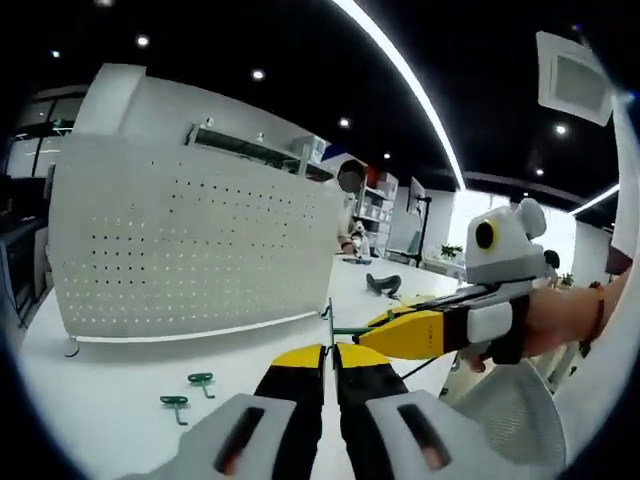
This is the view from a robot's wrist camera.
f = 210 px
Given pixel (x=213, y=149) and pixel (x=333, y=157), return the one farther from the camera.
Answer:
pixel (x=333, y=157)
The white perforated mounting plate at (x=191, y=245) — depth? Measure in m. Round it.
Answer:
0.3
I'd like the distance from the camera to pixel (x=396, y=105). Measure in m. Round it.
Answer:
2.6
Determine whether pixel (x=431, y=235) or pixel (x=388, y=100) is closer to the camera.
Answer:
pixel (x=388, y=100)
